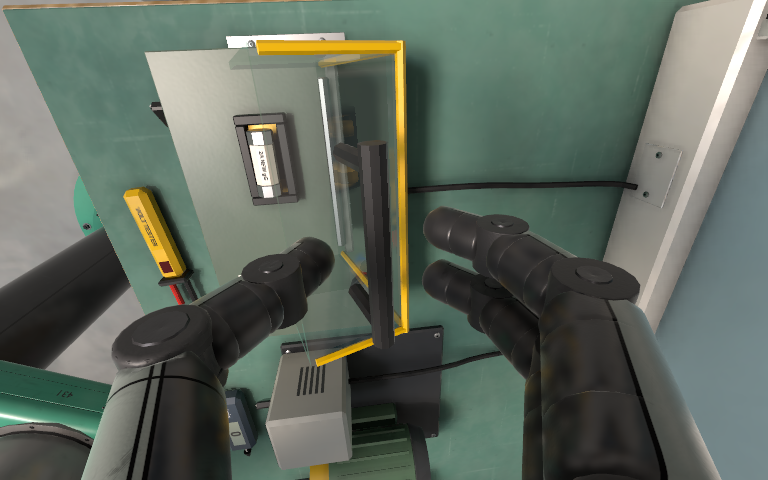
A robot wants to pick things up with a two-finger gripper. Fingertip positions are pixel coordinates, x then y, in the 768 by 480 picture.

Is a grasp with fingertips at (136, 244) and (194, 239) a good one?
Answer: Yes

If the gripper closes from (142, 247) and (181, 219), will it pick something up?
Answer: Yes

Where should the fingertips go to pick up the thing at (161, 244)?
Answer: [[126, 218], [197, 253]]

